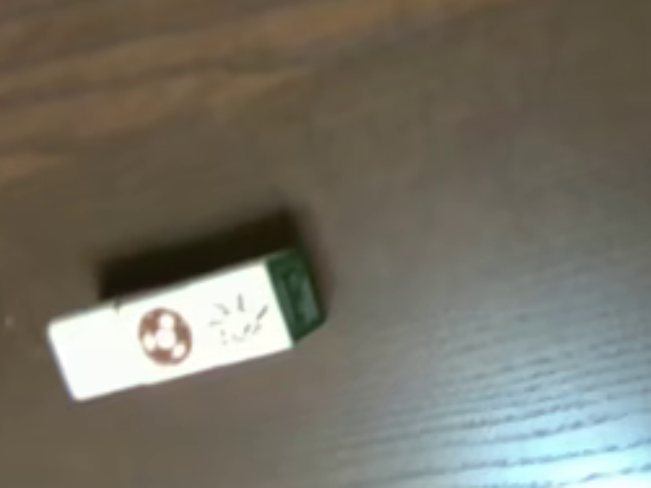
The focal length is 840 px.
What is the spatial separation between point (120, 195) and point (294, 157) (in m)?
0.07

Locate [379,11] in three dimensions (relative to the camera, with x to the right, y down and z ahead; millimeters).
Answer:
(19, -78, 288)

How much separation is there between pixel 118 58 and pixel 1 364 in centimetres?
13.8

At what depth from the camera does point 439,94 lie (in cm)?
28.5

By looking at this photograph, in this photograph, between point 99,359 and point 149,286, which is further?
point 149,286

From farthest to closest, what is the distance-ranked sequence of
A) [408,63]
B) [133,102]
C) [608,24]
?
1. [133,102]
2. [408,63]
3. [608,24]

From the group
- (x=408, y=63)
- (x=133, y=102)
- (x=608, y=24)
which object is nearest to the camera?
(x=608, y=24)

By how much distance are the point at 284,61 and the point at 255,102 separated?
1.8cm

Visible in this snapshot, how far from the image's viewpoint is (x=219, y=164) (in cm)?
32.1

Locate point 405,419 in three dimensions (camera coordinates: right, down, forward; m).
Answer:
(0.030, 0.064, 0.309)

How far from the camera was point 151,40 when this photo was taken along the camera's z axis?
32.4 centimetres

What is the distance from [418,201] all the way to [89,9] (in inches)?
5.55

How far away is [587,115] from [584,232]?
3.9cm

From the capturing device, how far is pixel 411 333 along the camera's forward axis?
0.993 ft

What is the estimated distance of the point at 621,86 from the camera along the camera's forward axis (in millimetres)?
261

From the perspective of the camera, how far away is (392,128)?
0.962 feet

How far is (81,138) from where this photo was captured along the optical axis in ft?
1.12

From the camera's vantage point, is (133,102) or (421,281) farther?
(133,102)

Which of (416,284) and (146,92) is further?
(146,92)

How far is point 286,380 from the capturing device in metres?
0.33

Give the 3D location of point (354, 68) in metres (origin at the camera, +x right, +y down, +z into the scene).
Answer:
(0.011, -0.060, 0.295)

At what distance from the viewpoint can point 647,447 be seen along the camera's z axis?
0.28 metres

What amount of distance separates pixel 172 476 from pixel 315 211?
12.7 centimetres
